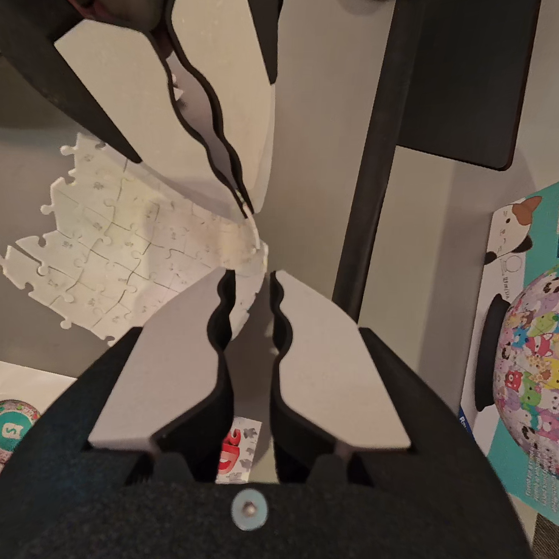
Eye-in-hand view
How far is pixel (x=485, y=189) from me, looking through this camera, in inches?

10.4

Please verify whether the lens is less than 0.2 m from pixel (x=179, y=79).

No.

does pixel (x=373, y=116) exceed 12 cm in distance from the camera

Yes.

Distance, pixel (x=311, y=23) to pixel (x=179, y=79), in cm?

11.7

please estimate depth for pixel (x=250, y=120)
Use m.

0.126

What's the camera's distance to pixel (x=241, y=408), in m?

0.215

